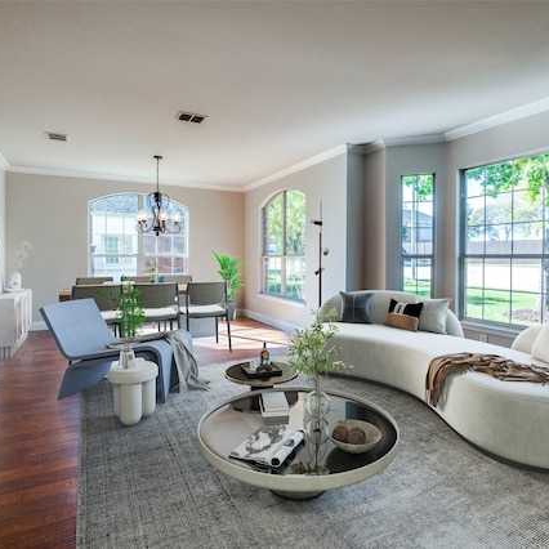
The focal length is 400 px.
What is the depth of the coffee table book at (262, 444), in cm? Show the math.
Opposite edges: (229, 456), (305, 432)
True size ≈ 37.1 cm
Size in pixels = sqrt((305 - 229)^2 + (456 - 432)^2) = 80 px
Distance = focal length * true size / size in pixels = 400 * 37.1 / 80 = 185.5 cm
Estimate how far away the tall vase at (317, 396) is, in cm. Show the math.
Opposite edges: (317, 374), (317, 418)
True size ≈ 23.7 cm
Size in pixels = 418 - 374 = 44 px
Distance = focal length * true size / size in pixels = 400 * 23.7 / 44 = 215.5 cm
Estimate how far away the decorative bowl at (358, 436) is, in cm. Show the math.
Opposite edges: (328, 432), (381, 438)
True size ≈ 26.5 cm
Size in pixels = sqrt((381 - 328)^2 + (438 - 432)^2) = 53 px
Distance = focal length * true size / size in pixels = 400 * 26.5 / 53 = 200.0 cm
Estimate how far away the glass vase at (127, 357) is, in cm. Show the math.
Opposite edges: (129, 343), (125, 368)
True size ≈ 19.5 cm
Size in pixels = sqrt((129 - 125)^2 + (368 - 343)^2) = 25 px
Distance = focal length * true size / size in pixels = 400 * 19.5 / 25 = 312.0 cm
